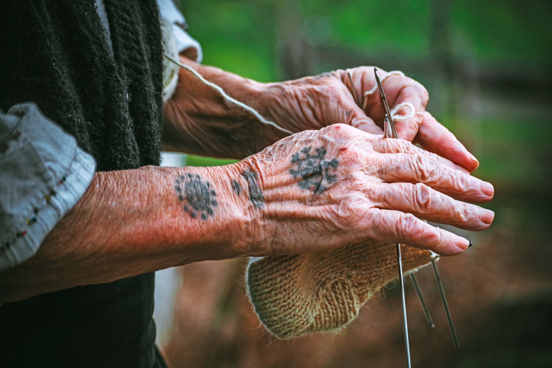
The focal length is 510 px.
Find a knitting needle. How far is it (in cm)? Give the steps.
Location: (444, 302)
Edges: (431, 257), (457, 347)
Span in the image = √((457 - 431)² + (347 - 257)²) = 94 px
Actual span ≈ 6.9 cm
Distance from the camera = focal length × actual span / span in the image = 510 × 6.9 / 94 = 37.4 cm
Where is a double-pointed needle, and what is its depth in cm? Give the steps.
Location: (400, 268)
Edges: (376, 68), (409, 366)
Span in the image = √((409 - 376)² + (366 - 68)²) = 300 px
Actual span ≈ 21.4 cm
Distance from the camera = focal length × actual span / span in the image = 510 × 21.4 / 300 = 36.4 cm
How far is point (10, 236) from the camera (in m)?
0.25
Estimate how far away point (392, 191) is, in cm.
31.7
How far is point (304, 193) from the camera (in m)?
0.32
